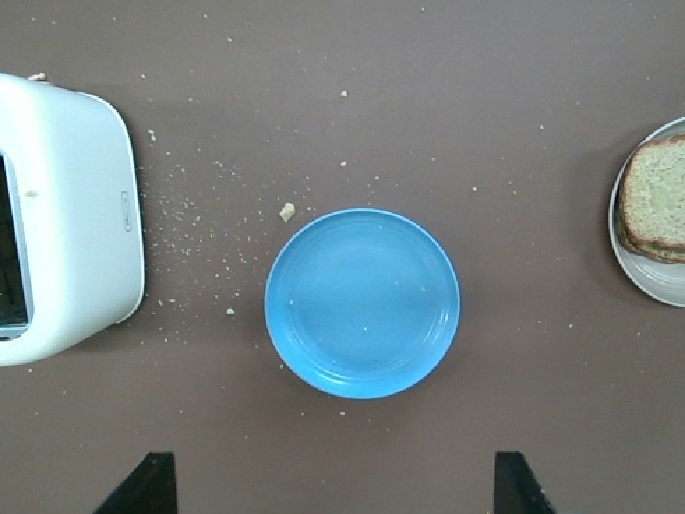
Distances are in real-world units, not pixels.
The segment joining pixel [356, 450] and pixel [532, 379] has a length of 21 cm.
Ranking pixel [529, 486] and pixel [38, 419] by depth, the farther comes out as pixel [38, 419].
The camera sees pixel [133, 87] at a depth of 55 cm.
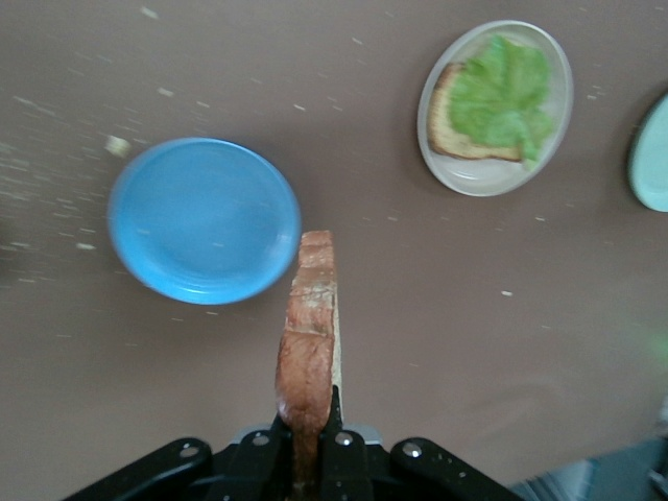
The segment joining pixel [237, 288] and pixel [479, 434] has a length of 57 cm.
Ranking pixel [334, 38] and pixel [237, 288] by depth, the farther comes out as pixel [237, 288].
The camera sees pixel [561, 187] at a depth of 57 cm.
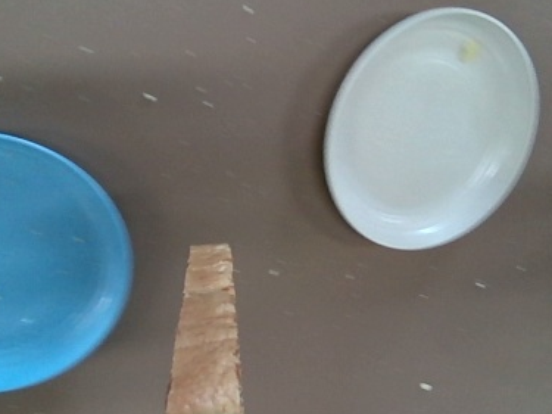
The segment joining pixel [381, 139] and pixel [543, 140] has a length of 18 cm.
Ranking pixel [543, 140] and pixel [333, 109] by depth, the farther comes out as pixel [543, 140].
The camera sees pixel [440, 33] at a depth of 46 cm.
